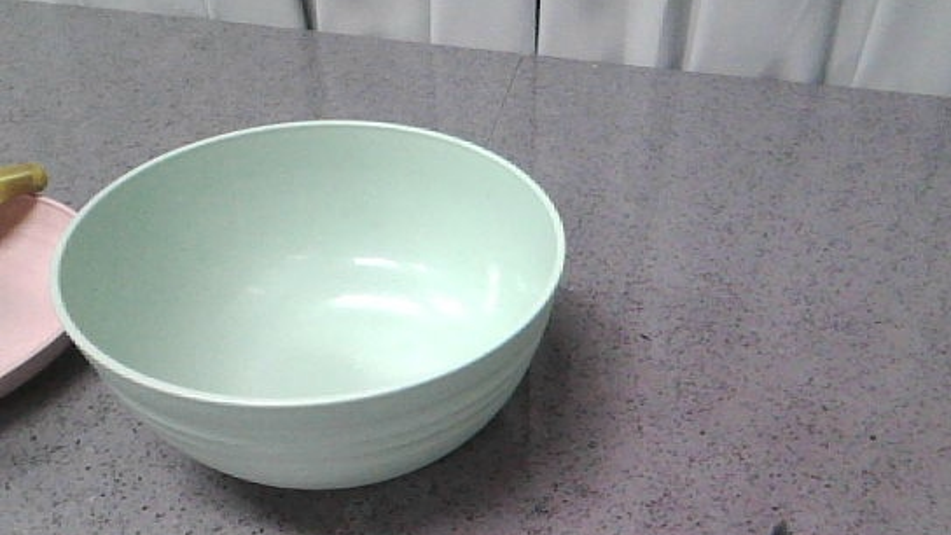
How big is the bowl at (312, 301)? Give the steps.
Actual size ≈ 17.3 cm
Edges: (56, 305), (549, 305)
Apparent size = 549 - 56 = 493 px
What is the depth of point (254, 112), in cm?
62.5
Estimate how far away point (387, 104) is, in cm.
64.8
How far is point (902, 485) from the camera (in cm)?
39.7
